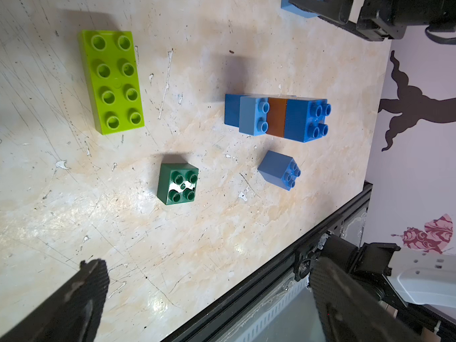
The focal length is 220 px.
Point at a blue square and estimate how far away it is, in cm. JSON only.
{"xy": [278, 169], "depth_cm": 28.9}
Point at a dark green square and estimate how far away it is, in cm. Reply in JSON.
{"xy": [176, 173], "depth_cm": 20.0}
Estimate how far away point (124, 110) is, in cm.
16.2
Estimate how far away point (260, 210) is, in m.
0.334
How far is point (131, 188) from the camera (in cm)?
19.8
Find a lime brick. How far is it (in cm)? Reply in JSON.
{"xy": [108, 53], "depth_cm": 14.8}
